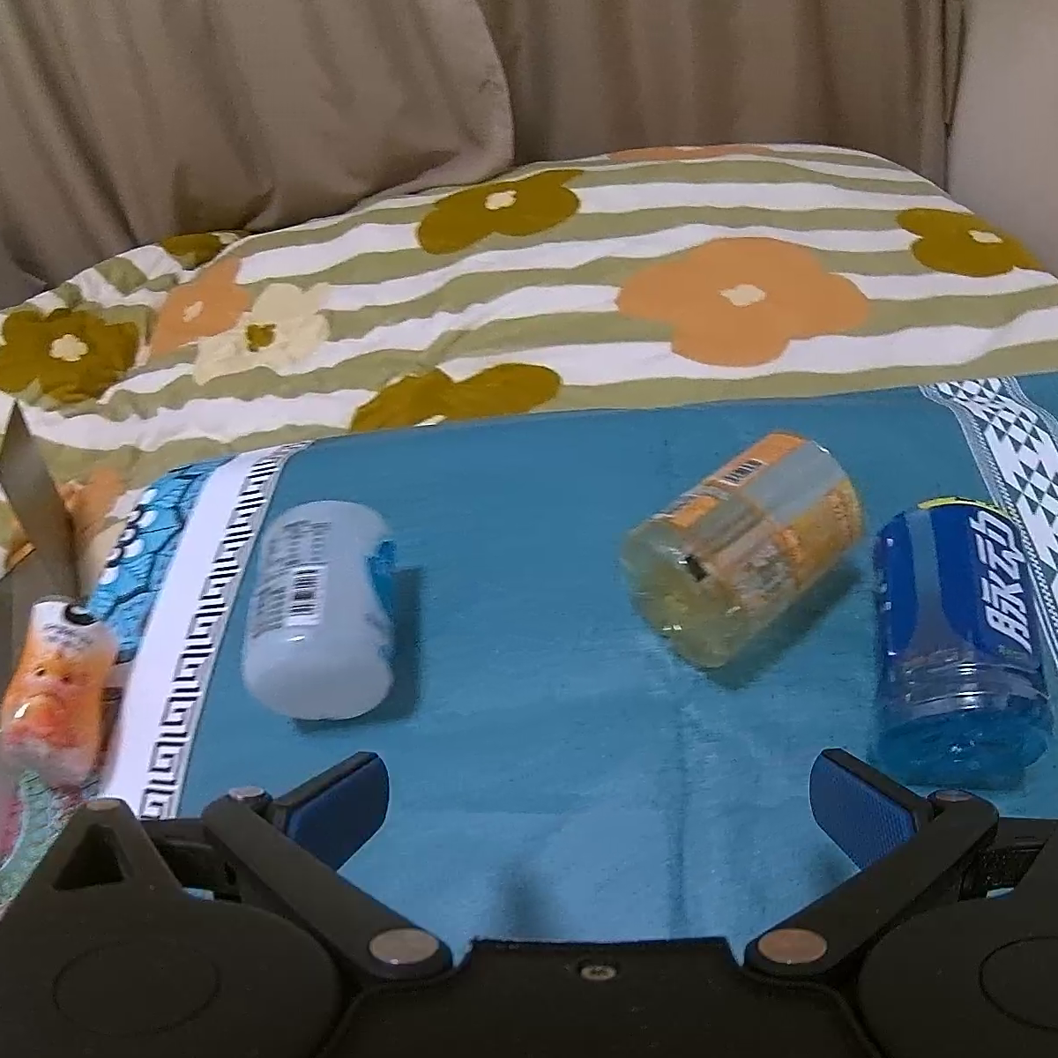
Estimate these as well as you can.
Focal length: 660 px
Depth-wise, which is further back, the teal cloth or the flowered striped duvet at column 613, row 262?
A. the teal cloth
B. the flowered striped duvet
B. the flowered striped duvet
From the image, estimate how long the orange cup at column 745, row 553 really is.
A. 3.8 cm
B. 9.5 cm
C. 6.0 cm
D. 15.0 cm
B. 9.5 cm
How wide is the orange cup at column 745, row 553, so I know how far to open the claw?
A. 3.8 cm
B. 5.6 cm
B. 5.6 cm
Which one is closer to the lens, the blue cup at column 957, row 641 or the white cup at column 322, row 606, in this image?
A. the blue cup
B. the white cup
A. the blue cup
